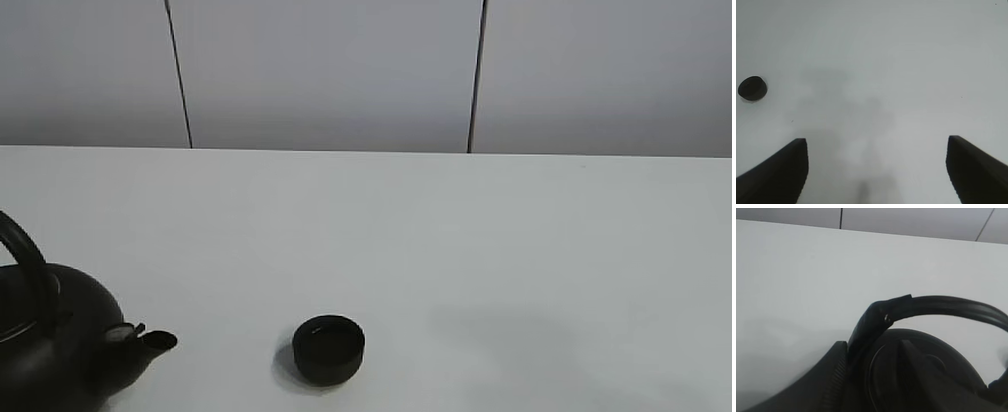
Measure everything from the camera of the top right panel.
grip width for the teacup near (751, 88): 4.6cm
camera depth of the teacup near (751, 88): 38.8cm
